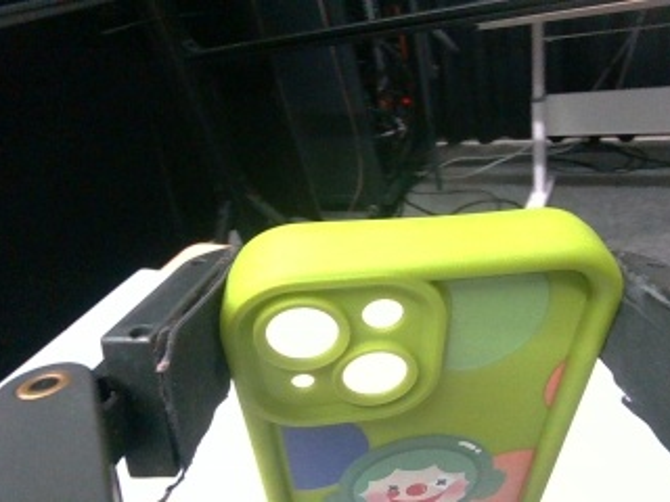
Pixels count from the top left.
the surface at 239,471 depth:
36 cm.
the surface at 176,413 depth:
7 cm.
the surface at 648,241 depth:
138 cm.
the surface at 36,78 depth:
112 cm.
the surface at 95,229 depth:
128 cm.
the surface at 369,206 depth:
178 cm.
